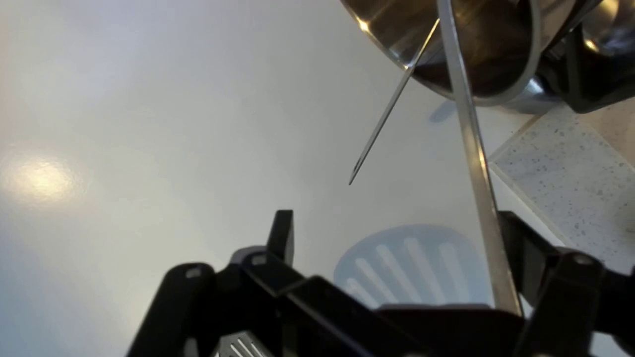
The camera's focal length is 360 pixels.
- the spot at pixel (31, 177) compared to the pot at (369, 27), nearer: pot at (369, 27)
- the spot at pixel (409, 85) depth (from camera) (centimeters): 41.7
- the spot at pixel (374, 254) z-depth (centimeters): 41.0
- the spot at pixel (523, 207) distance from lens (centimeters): 39.9
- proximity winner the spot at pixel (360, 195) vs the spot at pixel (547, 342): spot at pixel (547, 342)
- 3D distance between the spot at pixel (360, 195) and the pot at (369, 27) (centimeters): 19.7
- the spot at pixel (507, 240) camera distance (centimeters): 14.5
